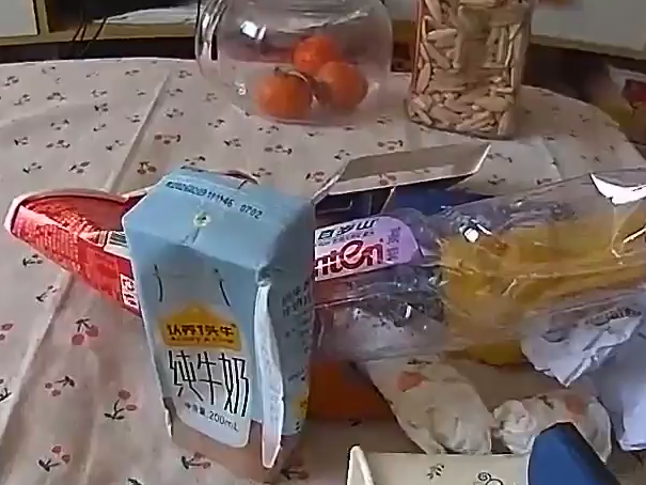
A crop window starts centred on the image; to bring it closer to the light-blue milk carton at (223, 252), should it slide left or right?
left
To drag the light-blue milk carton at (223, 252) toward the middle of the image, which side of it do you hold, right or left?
right
